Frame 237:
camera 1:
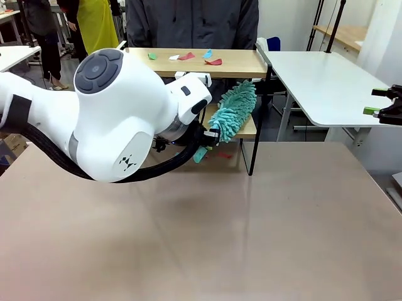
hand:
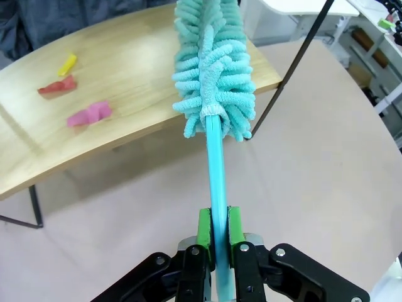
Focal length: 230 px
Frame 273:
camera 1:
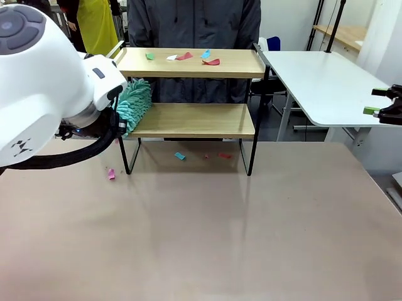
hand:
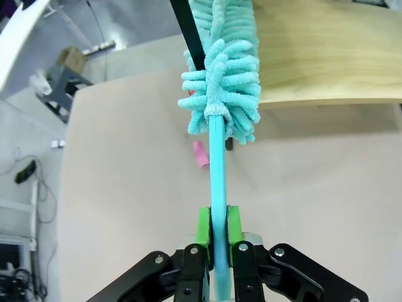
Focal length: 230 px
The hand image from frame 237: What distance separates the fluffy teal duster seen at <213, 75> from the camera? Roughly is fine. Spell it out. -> Fourteen centimetres.
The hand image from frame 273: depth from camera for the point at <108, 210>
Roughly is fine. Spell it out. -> Forty-two centimetres.
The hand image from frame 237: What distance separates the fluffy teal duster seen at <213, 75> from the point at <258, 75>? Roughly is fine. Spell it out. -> Thirteen centimetres.
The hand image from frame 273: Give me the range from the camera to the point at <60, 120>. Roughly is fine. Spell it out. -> One hundred sixty-eight centimetres.
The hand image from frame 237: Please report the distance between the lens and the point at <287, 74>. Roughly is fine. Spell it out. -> Twenty-four centimetres.
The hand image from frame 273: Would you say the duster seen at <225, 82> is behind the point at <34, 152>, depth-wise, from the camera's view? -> Nope.
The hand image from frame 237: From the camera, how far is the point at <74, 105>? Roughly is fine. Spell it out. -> Twenty-one centimetres.
